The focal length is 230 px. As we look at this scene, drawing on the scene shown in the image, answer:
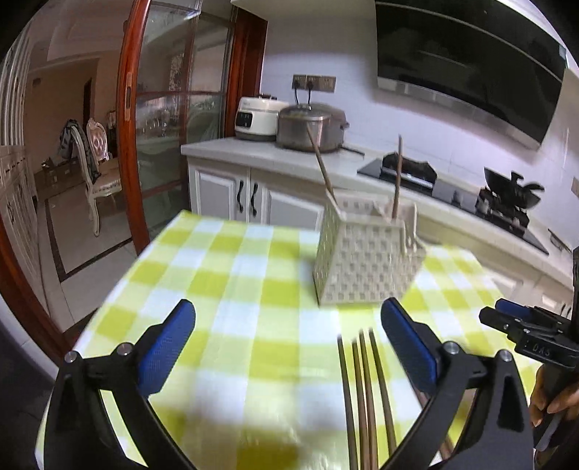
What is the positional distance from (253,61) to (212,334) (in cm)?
147.9

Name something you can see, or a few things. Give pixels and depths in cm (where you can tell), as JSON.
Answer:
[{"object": "white rice cooker", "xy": [256, 118], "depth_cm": 95.5}, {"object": "white perforated utensil basket", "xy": [366, 257], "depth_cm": 27.0}, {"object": "wood-framed glass door", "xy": [157, 118]}, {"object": "steel cooker", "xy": [314, 124]}, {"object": "green-and-white checked tablecloth", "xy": [231, 290], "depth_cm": 32.4}, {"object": "black hob", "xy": [449, 188]}]

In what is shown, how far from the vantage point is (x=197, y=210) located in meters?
1.053

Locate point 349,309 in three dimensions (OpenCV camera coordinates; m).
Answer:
(0.089, 0.110, 0.315)

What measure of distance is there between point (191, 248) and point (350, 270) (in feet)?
0.955

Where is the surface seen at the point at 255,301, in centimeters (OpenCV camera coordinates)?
(-4.8, 9.6, 31.1)

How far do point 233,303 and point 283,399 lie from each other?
154 mm

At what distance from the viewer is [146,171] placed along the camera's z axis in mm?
918

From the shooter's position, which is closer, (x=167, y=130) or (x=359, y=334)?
(x=359, y=334)

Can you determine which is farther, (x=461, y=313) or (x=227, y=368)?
(x=461, y=313)

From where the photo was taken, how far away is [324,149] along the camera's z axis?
88.6 cm

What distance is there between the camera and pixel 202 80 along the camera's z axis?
984mm

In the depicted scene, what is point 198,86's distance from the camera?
982 mm

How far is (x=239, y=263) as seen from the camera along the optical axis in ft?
1.254

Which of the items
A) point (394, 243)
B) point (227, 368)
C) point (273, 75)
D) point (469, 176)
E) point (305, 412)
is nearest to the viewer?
point (305, 412)

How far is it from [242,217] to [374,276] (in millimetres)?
707

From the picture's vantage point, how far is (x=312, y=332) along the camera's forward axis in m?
0.275

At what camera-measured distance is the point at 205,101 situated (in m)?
1.082
